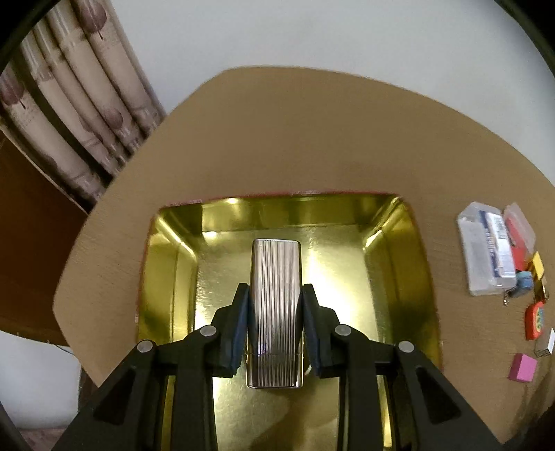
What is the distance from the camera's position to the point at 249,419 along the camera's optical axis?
119 mm

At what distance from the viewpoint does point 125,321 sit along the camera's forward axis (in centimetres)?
15.3

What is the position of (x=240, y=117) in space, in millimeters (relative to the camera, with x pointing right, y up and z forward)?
(-52, 179, 282)

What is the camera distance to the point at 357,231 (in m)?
0.176

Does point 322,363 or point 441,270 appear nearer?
point 322,363

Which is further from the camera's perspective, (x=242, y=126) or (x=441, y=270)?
(x=242, y=126)

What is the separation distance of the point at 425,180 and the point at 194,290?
271 millimetres

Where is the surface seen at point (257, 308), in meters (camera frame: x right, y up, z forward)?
(-0.009, -0.036, 0.103)

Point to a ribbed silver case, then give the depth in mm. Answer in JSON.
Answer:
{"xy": [275, 305], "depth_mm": 104}

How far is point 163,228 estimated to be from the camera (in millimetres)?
146

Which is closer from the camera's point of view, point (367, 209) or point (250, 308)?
point (250, 308)

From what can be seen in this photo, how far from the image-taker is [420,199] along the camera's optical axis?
0.635ft

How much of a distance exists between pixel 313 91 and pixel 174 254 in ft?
1.097

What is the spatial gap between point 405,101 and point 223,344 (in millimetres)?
443

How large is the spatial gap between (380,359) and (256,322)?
62mm

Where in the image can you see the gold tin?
(395, 249)

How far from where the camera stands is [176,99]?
528 millimetres

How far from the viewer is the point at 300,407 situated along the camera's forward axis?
0.401 ft

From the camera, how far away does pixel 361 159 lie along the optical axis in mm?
223
